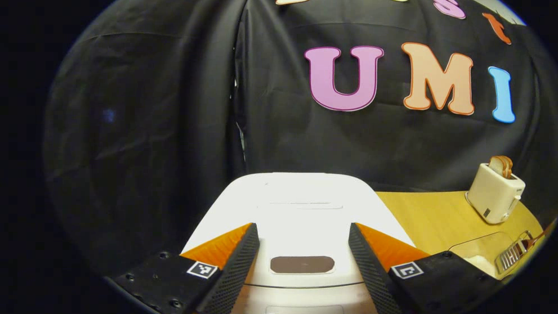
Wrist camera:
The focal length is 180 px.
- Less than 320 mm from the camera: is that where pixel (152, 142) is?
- No
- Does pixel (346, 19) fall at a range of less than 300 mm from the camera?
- No
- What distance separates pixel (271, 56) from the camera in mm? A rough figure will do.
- Approx. 598 mm
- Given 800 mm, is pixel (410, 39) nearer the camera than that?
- Yes
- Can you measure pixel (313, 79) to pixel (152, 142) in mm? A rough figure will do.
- Approx. 598 mm
